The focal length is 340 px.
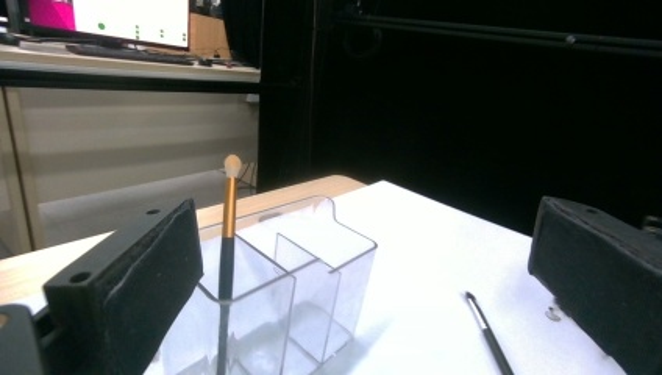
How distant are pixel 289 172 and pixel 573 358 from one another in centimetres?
135.3

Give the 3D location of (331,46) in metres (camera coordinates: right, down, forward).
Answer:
(0.007, -0.602, 1.445)

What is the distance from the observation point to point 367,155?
1.388 m

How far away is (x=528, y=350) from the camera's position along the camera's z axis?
286 millimetres

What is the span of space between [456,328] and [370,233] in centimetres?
16.5

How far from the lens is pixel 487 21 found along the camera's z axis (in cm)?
104.5

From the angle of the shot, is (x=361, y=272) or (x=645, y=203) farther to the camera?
(x=645, y=203)

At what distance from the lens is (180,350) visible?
17.6cm

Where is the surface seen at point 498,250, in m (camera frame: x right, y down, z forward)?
(0.226, 0.086, 0.451)

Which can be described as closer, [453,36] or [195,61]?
[453,36]

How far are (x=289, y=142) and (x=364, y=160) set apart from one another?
13.54 inches

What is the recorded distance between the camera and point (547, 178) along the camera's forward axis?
3.228 feet

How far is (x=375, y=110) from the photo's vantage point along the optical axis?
1.331 meters

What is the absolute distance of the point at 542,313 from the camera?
1.109 ft

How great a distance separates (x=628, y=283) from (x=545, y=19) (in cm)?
115.4

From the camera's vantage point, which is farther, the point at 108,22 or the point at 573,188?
the point at 108,22

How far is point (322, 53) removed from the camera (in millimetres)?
1408
